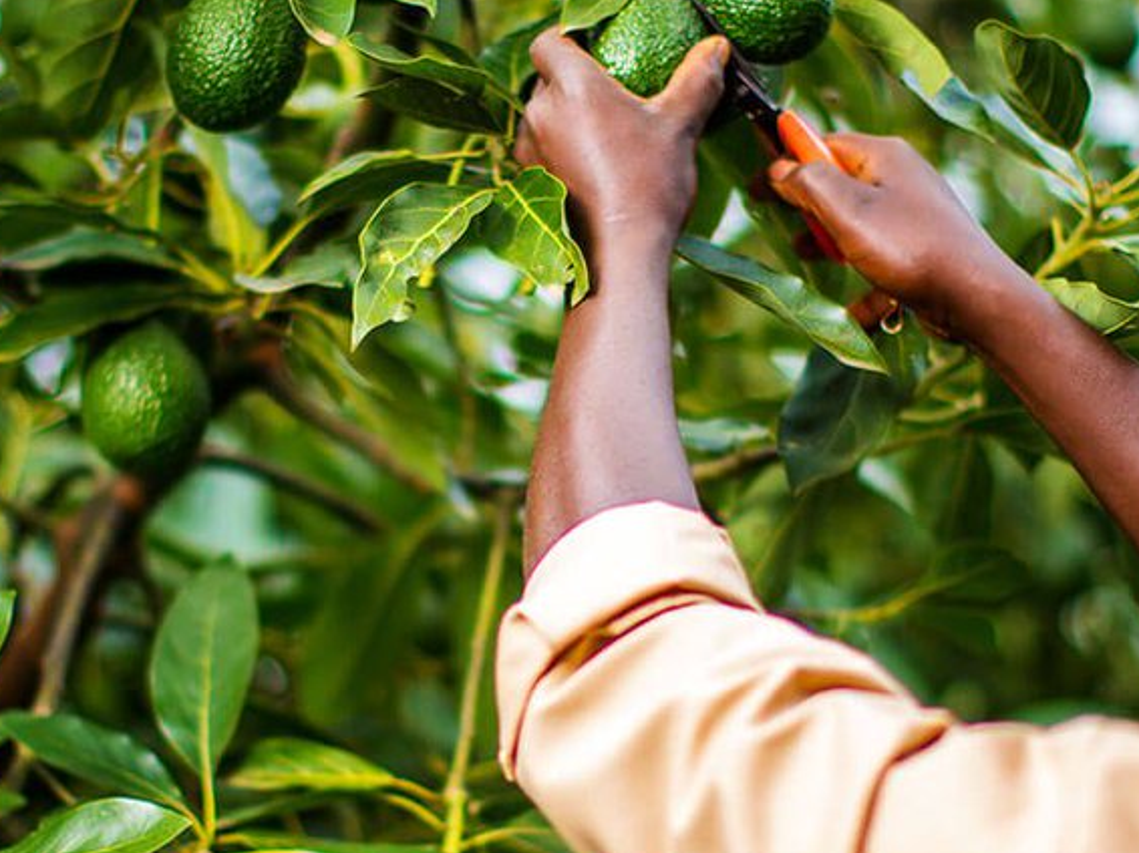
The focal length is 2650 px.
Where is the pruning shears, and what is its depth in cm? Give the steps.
Pixel: (803, 151)
Edges: (697, 1), (892, 330)
Apparent size = sqrt((892 - 697)^2 + (330 - 1)^2) = 382 px
Real size: about 19.9 cm
Depth = focal length * real size / apparent size = 2650 * 19.9 / 382 = 138.0 cm
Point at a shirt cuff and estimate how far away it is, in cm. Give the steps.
Pixel: (606, 594)
Edges: (498, 674), (713, 522)
Apparent size = sqrt((713 - 498)^2 + (674 - 522)^2) = 263 px
Real size: about 11.5 cm
Depth = focal length * real size / apparent size = 2650 * 11.5 / 263 = 115.9 cm
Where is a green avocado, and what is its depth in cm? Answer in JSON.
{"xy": [236, 53], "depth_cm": 138.8}
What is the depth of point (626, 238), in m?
1.28
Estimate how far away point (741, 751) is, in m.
1.09
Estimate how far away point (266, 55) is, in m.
1.39
